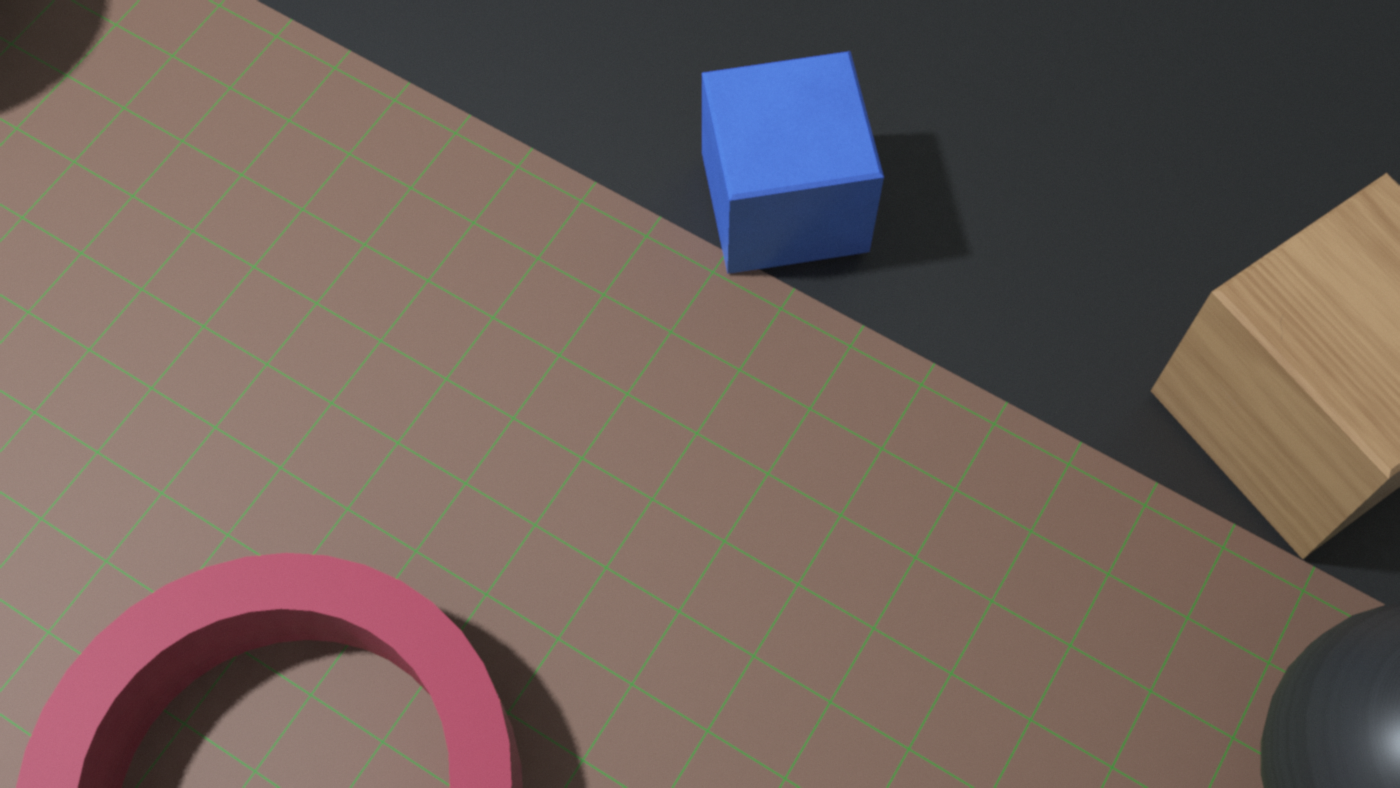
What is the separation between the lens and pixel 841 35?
1.413ft

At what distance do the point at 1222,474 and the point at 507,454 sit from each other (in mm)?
171

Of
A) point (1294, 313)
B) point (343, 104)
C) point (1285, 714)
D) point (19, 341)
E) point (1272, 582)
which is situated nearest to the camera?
point (1285, 714)

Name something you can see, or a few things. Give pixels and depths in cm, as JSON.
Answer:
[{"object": "block", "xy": [1303, 372], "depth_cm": 32.8}]

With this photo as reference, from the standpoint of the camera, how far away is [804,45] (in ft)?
1.408

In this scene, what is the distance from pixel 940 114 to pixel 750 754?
0.586 feet

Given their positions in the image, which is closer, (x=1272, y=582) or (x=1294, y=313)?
(x=1294, y=313)

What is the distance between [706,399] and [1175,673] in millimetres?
126

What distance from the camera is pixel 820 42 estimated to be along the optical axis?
16.91 inches

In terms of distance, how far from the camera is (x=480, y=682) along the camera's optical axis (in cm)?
33.0

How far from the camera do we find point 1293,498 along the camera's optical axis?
0.354 metres

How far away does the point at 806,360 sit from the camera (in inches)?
15.27

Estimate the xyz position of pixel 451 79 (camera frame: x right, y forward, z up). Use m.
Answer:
(-0.067, 0.425, 0.085)

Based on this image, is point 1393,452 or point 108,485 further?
point 108,485

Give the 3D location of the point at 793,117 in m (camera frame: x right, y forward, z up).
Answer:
(0.022, 0.374, 0.066)

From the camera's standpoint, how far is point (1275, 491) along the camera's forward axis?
1.178ft

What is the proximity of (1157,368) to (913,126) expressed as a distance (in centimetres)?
9.1

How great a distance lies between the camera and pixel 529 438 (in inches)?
14.93
